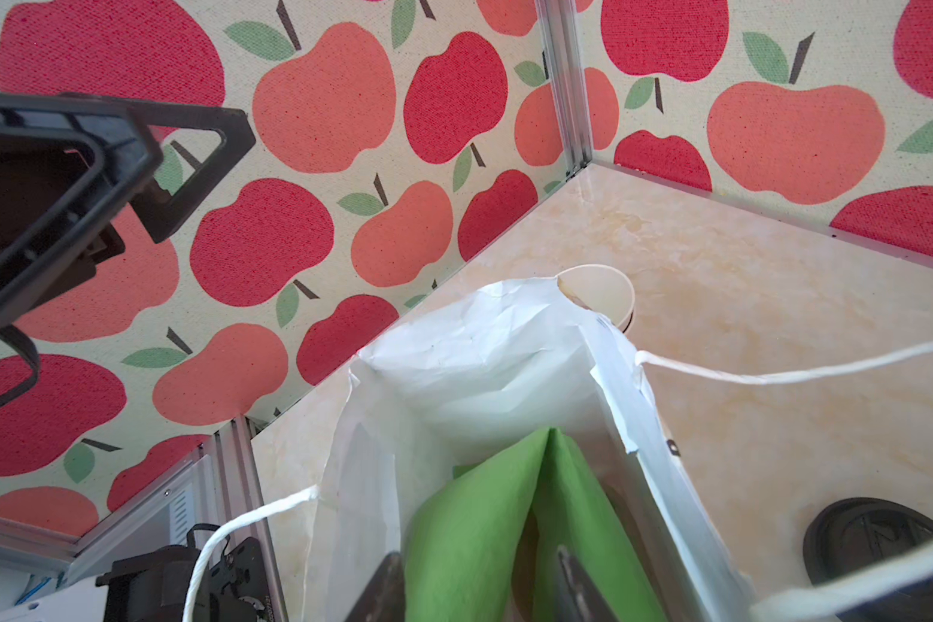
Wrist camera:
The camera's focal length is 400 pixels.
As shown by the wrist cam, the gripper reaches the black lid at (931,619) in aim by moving down.
